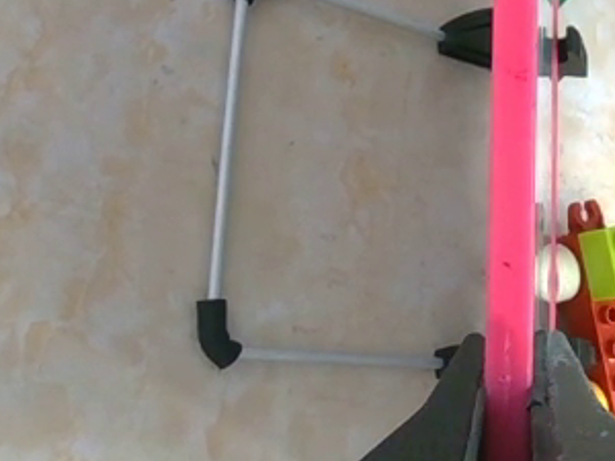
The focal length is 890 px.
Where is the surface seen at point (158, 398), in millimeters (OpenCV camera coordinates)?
(-49, 59, 326)

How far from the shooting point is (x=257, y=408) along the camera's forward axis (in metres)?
0.34

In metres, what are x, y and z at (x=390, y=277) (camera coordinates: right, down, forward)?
(0.036, 0.020, 0.373)

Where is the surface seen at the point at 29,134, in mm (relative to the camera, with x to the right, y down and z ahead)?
(-89, -32, 323)

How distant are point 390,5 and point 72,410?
8.26 inches

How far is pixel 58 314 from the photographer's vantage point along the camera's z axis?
31.7cm

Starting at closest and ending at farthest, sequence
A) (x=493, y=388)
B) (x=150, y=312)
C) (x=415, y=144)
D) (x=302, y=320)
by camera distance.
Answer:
(x=493, y=388), (x=150, y=312), (x=302, y=320), (x=415, y=144)

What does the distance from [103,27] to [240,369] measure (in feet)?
0.43

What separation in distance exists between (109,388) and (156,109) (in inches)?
3.94

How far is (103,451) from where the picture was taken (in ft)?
1.04

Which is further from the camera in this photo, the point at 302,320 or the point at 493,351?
the point at 302,320

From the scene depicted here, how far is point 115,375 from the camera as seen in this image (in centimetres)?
32.2

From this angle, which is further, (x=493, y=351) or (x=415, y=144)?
(x=415, y=144)

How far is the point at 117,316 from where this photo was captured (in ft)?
1.07

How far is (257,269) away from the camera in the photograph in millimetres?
349

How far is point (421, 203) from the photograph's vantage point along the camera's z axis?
38.6 centimetres

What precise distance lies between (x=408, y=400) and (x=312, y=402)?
43 millimetres

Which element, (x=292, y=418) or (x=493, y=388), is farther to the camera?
(x=292, y=418)

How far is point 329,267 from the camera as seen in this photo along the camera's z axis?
0.36 m

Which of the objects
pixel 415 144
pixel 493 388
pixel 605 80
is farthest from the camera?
pixel 605 80

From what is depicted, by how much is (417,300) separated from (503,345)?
268mm

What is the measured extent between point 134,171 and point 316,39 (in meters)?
0.10

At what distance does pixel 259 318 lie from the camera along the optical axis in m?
0.35
